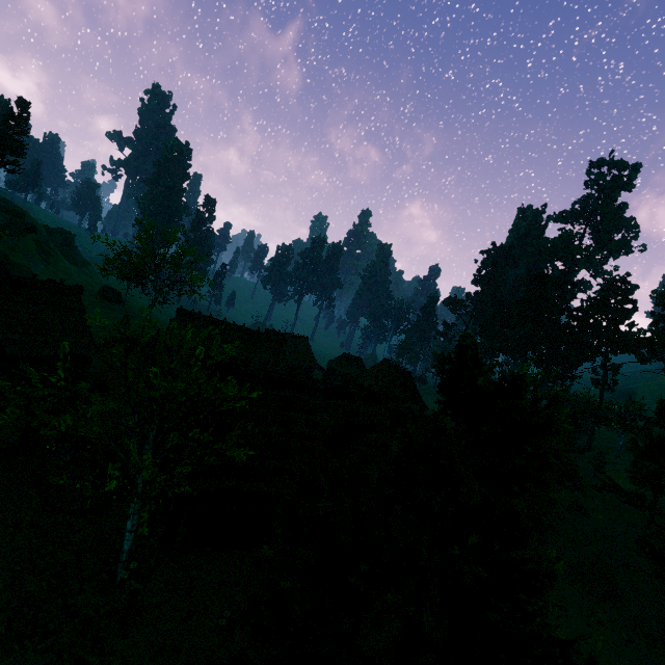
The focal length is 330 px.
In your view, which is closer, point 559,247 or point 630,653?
point 630,653

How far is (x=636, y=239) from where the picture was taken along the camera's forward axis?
69.4 metres

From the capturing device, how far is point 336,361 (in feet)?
209

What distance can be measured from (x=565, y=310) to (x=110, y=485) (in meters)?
72.5

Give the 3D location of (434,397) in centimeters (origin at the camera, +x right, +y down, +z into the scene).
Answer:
(2364, 1500, 7681)

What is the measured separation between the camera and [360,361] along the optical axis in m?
64.2

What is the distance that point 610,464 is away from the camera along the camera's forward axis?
46.8m

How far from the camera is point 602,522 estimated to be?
34.5m

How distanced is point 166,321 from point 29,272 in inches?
948

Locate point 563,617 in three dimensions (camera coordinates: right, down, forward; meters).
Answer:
(12.89, 15.90, 18.53)

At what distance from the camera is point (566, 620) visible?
18344 millimetres

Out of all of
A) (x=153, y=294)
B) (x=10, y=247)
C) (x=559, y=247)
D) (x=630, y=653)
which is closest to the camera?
(x=630, y=653)

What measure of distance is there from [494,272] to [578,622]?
64.3 meters

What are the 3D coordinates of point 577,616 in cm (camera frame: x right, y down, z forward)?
(1395, 1620, 1895)

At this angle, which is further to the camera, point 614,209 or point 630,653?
point 614,209

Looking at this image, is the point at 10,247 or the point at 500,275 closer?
the point at 10,247

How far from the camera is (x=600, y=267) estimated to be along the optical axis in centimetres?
7112

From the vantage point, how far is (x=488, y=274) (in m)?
73.4

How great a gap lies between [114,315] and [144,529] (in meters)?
57.2

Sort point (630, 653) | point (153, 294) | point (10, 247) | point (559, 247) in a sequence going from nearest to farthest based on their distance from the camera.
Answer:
point (630, 653)
point (153, 294)
point (10, 247)
point (559, 247)

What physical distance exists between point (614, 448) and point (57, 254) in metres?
106

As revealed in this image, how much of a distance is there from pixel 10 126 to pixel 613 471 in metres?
105

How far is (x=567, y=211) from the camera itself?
75.6 m
